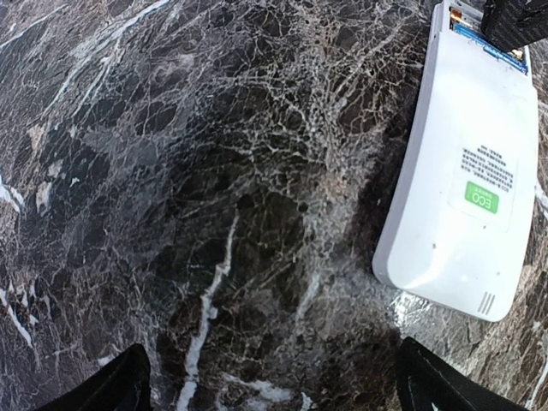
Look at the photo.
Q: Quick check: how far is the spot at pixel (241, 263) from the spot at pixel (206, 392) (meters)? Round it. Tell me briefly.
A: From the spot at pixel (241, 263) to the spot at pixel (206, 392) it is 0.06 m.
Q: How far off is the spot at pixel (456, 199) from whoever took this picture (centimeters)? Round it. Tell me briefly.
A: Looking through the camera, the spot at pixel (456, 199) is about 8 cm away.
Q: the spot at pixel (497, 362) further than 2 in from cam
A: Yes.
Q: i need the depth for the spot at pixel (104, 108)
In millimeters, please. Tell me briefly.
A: Along the camera's viewing axis, the spot at pixel (104, 108) is 116 mm out.
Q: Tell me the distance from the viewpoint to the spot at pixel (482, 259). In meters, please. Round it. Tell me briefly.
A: In camera coordinates, the spot at pixel (482, 259) has a depth of 0.08 m.
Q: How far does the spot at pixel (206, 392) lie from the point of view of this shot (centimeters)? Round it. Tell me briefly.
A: The z-distance from the camera to the spot at pixel (206, 392) is 10 cm.
